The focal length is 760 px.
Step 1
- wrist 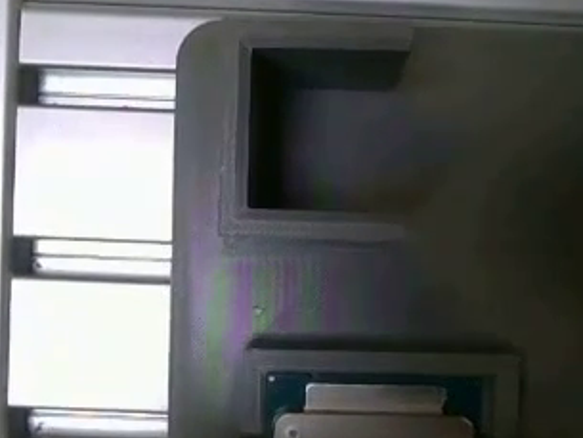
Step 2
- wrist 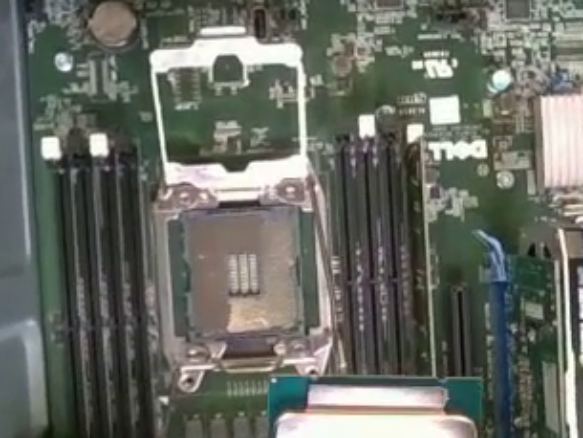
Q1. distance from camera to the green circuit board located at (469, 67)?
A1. Its depth is about 34.4cm.

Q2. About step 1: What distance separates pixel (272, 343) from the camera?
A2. Depth: 16.9cm.

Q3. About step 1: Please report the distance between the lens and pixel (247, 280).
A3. Looks like 16.7cm.

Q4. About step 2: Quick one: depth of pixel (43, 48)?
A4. Pixel (43, 48) sits about 34.3cm away.

